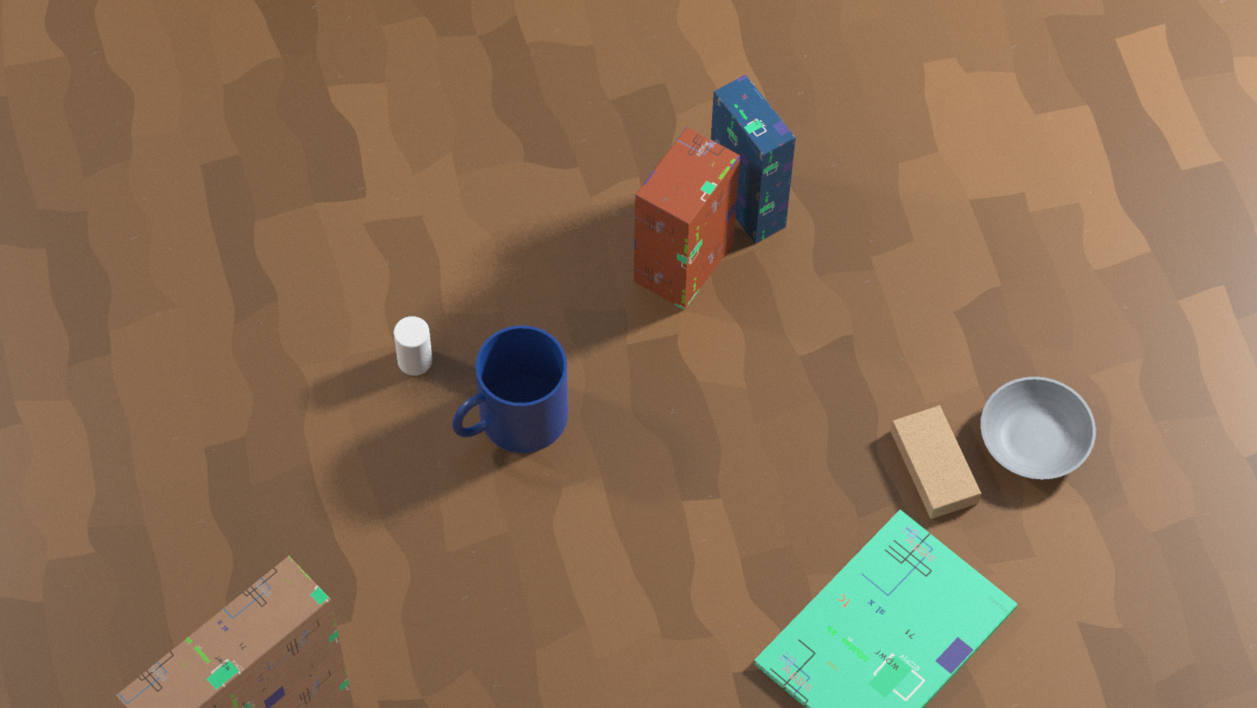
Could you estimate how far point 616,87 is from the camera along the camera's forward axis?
3.05 m

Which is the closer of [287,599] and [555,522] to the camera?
[287,599]

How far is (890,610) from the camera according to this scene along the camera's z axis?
2744 mm

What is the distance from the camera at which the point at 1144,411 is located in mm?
2864

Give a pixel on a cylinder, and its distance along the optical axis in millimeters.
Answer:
[413,346], 2823 millimeters

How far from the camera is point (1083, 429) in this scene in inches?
111.61

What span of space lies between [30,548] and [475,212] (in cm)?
58.3

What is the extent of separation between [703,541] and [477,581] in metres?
0.23

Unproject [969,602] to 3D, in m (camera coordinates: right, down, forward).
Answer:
(0.335, 0.244, 2.749)

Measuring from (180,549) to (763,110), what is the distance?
731 millimetres

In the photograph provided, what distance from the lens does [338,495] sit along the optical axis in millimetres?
2812

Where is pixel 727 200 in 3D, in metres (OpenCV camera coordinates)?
(0.101, -0.156, 2.849)

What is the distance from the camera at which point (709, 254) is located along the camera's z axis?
9.491 feet

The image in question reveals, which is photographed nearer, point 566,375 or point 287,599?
point 287,599

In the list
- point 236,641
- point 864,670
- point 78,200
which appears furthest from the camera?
point 78,200

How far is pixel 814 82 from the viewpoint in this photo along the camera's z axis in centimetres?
305.4

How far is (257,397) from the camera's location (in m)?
2.86

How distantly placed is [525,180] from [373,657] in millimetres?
566
